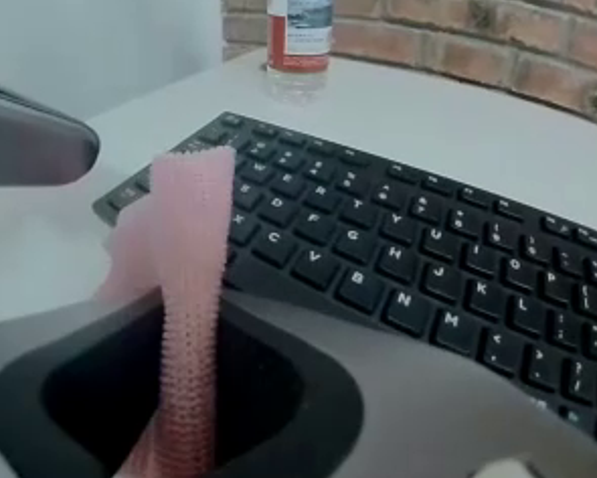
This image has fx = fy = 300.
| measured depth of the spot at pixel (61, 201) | 16.5 cm |
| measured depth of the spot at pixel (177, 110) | 27.2 cm |
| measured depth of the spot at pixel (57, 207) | 16.1 cm |
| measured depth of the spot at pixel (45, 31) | 23.2 cm |
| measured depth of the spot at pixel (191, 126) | 24.9 cm |
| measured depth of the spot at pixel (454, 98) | 34.5 cm |
